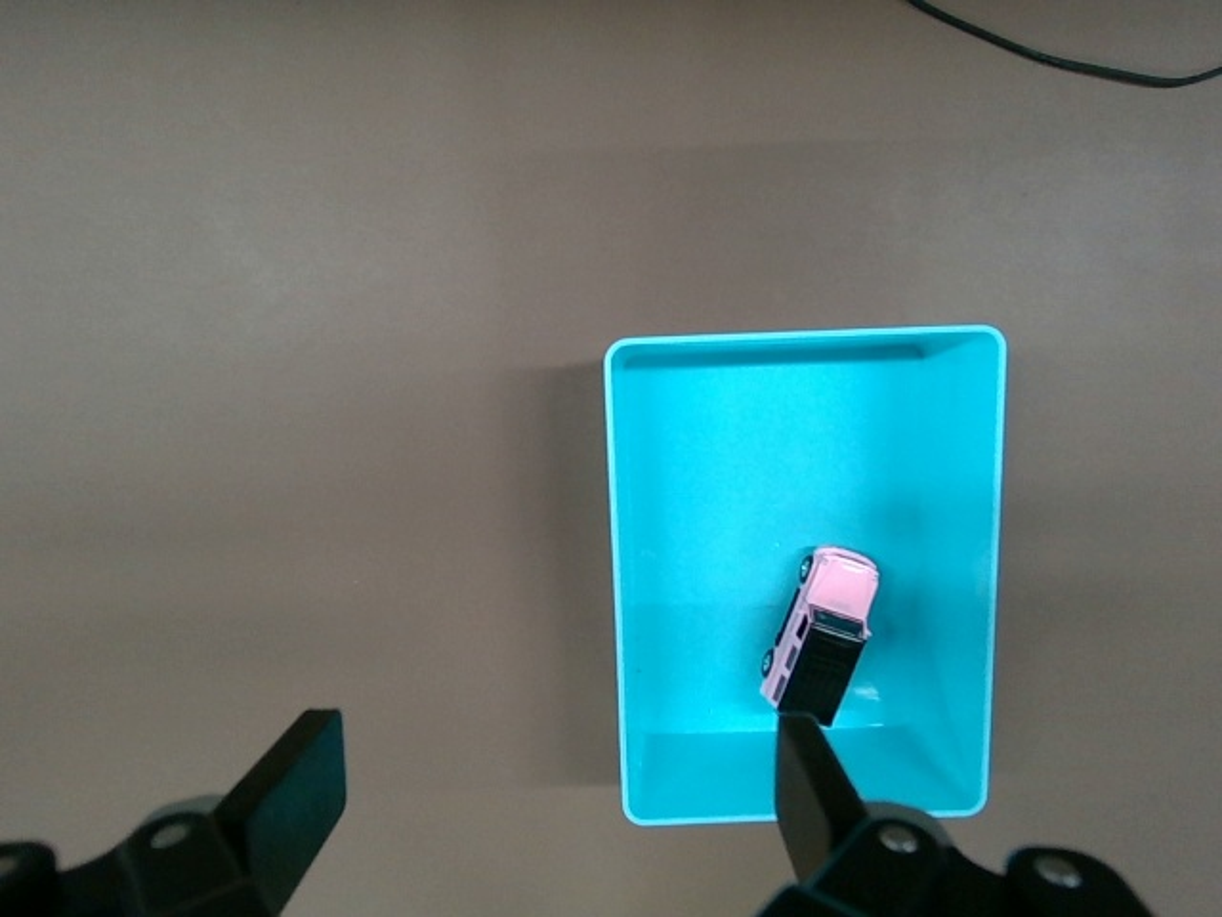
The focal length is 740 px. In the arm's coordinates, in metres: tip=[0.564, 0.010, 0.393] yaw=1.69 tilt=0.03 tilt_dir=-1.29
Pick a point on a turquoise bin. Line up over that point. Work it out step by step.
Turquoise bin: at (760, 447)
Going straight down, the gripper lands at: (608, 500)
Offset right in the picture: about 0.111 m
Offset up in the picture: about 0.021 m
Picture right, in the arm's axes = (cos(yaw), sin(yaw)) = (cos(1.69), sin(1.69)) = (-0.119, 0.993)
Picture up, in the arm's axes = (-sin(yaw), cos(yaw)) = (-0.993, -0.119)
Move = offset right * picture right + offset up * picture up = 0.111 * (-0.119, 0.993) + 0.021 * (-0.993, -0.119) = (-0.034, 0.108) m
New position = tip + move = (0.564, 0.010) + (-0.034, 0.108) = (0.530, 0.118) m
Distance to move = sqrt((-0.034)^2 + 0.108^2) = 0.113 m
Already lined up (within 0.02 m)? 0.113 >= 0.02, so no
